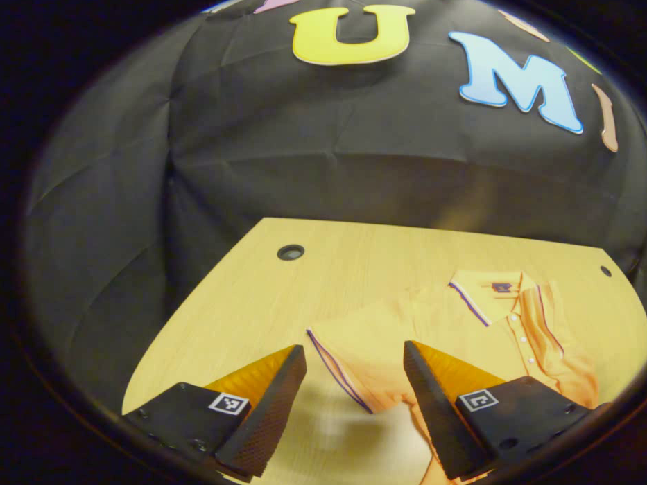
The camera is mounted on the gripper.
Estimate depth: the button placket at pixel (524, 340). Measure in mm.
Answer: 183 mm.
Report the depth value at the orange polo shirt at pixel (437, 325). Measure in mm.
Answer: 254 mm.
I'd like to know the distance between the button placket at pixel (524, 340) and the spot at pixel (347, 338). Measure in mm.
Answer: 260 mm.
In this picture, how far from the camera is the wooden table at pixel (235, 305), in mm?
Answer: 331 mm.
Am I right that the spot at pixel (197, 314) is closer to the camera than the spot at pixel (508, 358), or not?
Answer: Nope.
